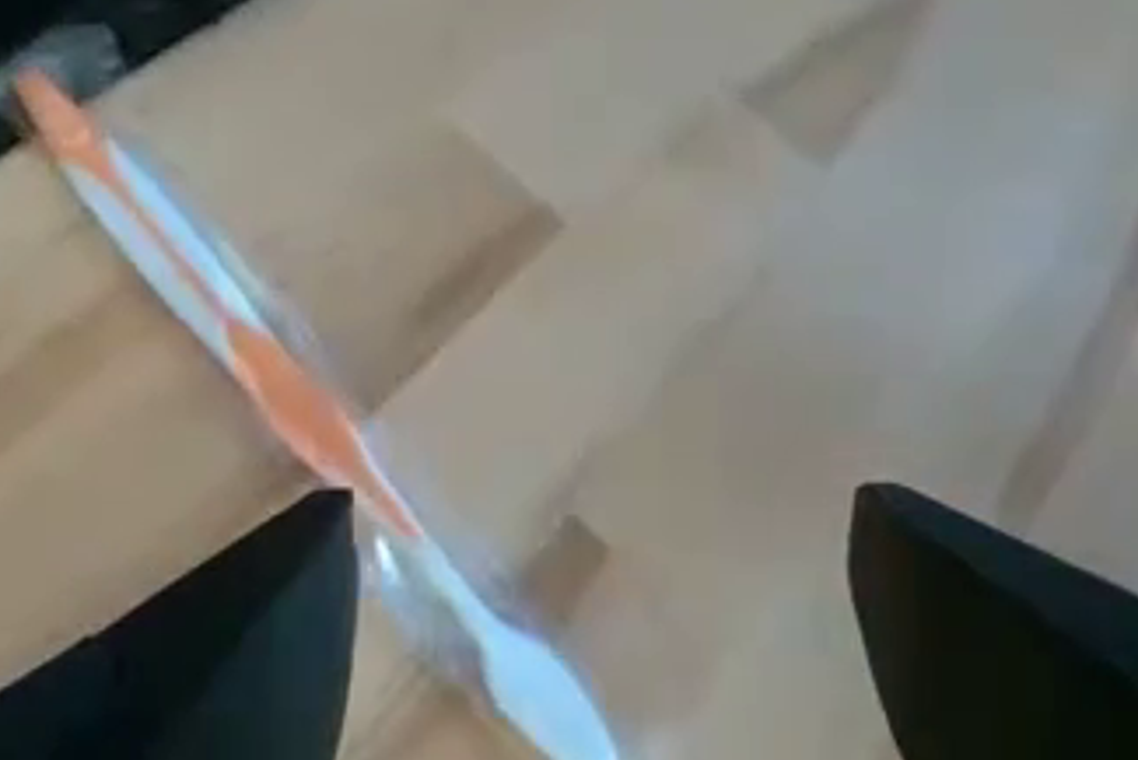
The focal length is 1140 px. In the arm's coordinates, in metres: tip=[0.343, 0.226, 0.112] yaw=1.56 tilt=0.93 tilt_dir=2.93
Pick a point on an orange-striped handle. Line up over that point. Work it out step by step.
Orange-striped handle: at (302, 439)
Where the gripper would land: (414, 752)
Offset right in the picture ≈ -0.026 m
Offset up in the picture ≈ 0.058 m
Picture right, in the arm's axes = (cos(yaw), sin(yaw)) = (cos(1.56), sin(1.56)) = (0.011, 1.000)
Picture up, in the arm's axes = (-sin(yaw), cos(yaw)) = (-1.000, 0.011)
Move = offset right × picture right + offset up × picture up = -0.026 × (0.011, 1.000) + 0.058 × (-1.000, 0.011) = (-0.058, -0.025) m
Goal = tip + move = (0.343, 0.226) + (-0.058, -0.025) = (0.285, 0.201) m
Length of the move = √((-0.058)² + (-0.025)²) = 0.063 m
Lined up before the move (within 0.02 m)? 0.063 ≥ 0.02, so no
